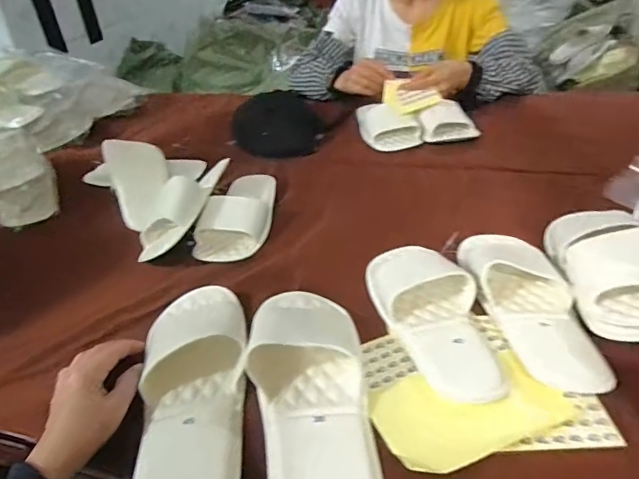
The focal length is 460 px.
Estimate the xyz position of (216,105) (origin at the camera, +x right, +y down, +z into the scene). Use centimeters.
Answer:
(-25.4, -33.2, 112.9)

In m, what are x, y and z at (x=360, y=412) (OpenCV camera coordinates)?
(0.037, 0.160, 0.433)

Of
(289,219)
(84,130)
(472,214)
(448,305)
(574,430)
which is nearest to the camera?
(574,430)

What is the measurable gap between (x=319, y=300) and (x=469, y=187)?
428mm

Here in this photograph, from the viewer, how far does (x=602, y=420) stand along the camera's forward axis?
1.391 feet

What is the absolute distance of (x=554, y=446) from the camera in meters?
0.409

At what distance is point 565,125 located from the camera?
946mm

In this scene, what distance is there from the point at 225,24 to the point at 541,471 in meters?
2.136

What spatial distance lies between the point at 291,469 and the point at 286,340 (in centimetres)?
12.4

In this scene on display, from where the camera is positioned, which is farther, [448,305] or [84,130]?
[84,130]

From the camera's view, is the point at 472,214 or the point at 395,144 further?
the point at 395,144

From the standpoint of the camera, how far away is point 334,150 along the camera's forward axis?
0.900 m

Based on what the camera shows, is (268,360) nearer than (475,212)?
Yes

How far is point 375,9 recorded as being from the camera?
3.904 ft

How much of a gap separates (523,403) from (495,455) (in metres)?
0.059

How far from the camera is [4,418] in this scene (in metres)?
0.567

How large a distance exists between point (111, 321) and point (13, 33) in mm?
1394

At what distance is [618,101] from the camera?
98.8 cm

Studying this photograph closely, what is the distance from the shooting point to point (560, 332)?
49.6cm

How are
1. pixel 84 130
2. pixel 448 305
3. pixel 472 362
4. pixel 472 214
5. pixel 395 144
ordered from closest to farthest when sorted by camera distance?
1. pixel 472 362
2. pixel 448 305
3. pixel 472 214
4. pixel 395 144
5. pixel 84 130

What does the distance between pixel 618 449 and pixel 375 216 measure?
44.6 cm

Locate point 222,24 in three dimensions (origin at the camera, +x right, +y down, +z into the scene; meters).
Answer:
(-0.441, -0.978, 2.076)

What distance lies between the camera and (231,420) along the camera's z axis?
42.9 centimetres
